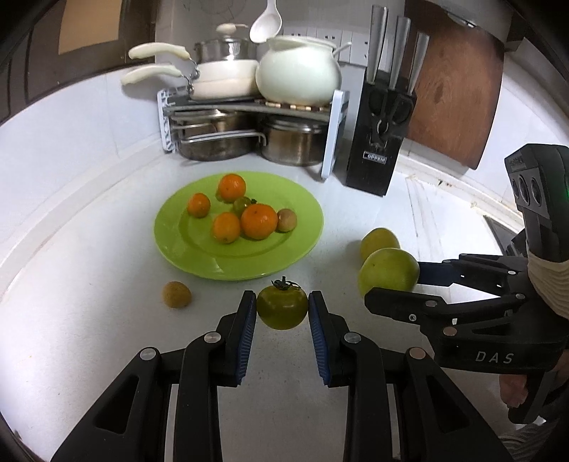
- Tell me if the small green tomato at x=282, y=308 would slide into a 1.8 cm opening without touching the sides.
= No.
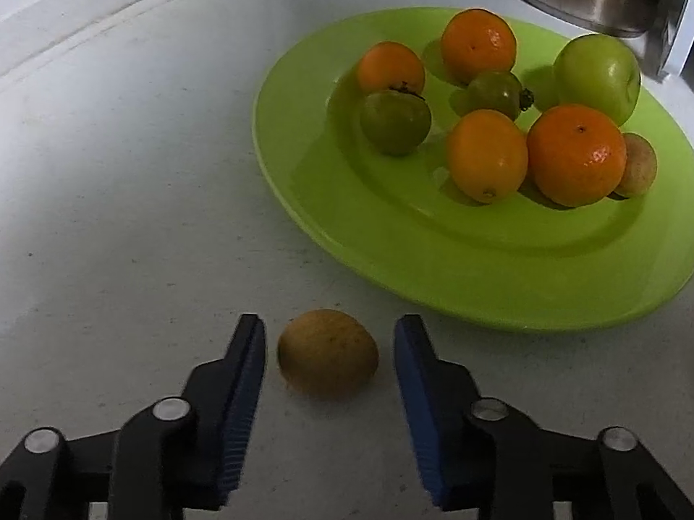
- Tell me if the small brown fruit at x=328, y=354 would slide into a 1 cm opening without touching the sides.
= No.
